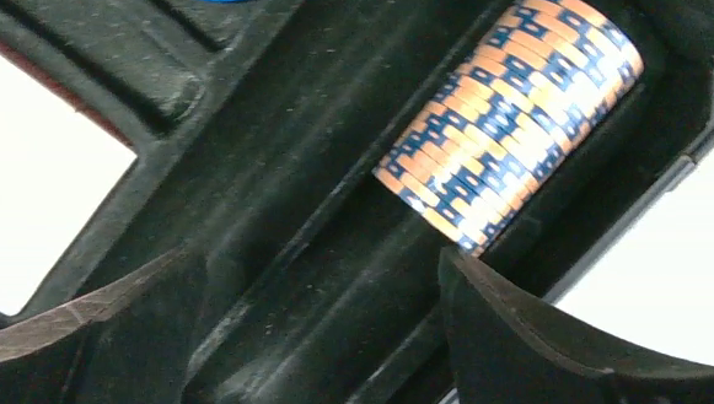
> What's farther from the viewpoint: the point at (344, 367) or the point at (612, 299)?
the point at (612, 299)
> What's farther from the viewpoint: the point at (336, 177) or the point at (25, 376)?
the point at (336, 177)
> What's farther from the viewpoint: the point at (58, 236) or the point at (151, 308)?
the point at (58, 236)
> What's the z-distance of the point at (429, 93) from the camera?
15.3 cm
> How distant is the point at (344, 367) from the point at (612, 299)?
11.2 cm
